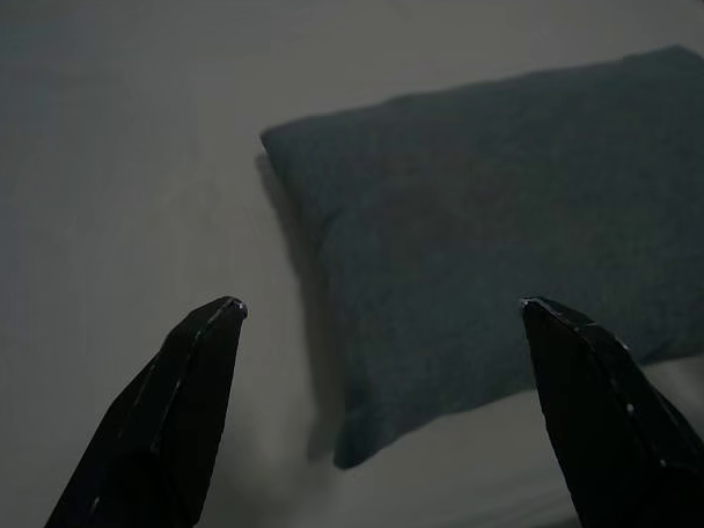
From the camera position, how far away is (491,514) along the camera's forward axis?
29.7 cm

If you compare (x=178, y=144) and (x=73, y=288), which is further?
(x=178, y=144)

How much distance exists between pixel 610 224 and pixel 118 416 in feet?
0.895

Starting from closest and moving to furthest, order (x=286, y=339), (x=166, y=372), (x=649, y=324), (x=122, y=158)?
1. (x=166, y=372)
2. (x=649, y=324)
3. (x=286, y=339)
4. (x=122, y=158)

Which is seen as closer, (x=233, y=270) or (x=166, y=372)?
(x=166, y=372)

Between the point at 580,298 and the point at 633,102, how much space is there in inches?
7.20

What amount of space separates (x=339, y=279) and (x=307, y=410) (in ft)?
0.381

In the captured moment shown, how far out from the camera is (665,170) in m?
0.296

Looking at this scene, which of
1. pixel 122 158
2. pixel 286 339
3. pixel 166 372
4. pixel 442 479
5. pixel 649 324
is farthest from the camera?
pixel 122 158

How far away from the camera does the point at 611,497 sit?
0.243 ft

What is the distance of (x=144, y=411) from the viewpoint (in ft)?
0.231

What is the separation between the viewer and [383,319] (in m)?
0.247

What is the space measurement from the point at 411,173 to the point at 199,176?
0.255 meters

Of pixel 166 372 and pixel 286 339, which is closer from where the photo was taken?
pixel 166 372

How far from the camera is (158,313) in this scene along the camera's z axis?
38.8 centimetres

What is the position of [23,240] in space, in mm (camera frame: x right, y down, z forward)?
(-315, -23, 450)

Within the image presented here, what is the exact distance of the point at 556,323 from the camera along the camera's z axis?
3.75 inches

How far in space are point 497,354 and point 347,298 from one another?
83 mm

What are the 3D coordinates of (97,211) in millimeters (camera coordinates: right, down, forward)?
(-247, -51, 457)

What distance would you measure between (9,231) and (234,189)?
22.5 cm

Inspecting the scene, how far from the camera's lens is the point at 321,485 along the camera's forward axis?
0.310 metres

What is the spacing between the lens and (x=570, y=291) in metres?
0.248

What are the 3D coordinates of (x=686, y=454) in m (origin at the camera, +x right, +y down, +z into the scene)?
(0.046, 0.026, 0.065)
